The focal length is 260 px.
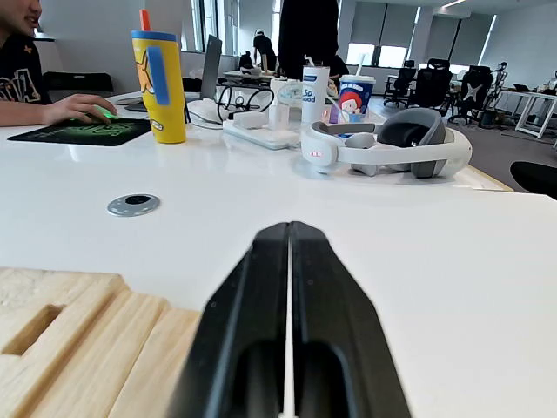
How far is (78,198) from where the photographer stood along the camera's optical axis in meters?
0.344

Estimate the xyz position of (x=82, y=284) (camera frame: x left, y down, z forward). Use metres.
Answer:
(0.140, 0.044, 0.184)

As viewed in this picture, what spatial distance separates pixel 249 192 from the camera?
0.390 meters

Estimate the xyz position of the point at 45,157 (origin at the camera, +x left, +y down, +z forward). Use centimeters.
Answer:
(42.4, -11.3, 46.9)

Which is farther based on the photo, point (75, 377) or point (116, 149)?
point (116, 149)

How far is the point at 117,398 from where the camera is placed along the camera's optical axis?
12.8 centimetres

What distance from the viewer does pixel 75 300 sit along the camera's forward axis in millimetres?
171

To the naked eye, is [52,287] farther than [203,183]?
No

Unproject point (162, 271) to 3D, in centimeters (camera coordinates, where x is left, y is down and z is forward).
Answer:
(10.7, 4.5, 23.3)

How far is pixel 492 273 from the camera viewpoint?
10.16 inches

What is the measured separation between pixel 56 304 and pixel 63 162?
0.398 metres

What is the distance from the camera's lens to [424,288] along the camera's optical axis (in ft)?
0.766

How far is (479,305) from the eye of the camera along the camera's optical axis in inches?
8.67

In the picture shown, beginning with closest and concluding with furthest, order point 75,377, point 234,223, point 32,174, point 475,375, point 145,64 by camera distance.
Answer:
point 75,377, point 475,375, point 234,223, point 32,174, point 145,64

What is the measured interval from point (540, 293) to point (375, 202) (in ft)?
0.655

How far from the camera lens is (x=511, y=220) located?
13.87 inches

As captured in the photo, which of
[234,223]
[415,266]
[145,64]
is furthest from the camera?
[145,64]

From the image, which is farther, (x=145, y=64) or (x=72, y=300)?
(x=145, y=64)

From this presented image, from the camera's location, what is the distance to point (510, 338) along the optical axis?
0.192 meters

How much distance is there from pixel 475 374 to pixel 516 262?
0.169 metres

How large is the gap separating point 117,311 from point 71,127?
28.09 inches

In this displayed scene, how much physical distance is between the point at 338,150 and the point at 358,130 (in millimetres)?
182

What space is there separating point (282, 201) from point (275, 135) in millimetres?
304
